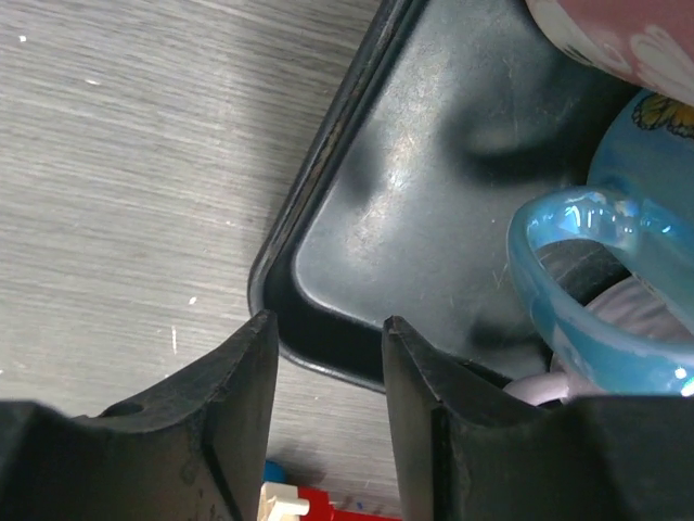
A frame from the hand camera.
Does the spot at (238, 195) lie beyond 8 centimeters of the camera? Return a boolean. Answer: true
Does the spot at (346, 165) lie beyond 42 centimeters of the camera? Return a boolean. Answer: false
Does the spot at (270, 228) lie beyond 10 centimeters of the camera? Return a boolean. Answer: true
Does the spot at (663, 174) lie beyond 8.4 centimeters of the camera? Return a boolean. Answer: true
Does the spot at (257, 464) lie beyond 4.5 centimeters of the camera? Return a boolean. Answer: true
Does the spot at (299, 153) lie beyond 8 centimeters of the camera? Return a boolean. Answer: true
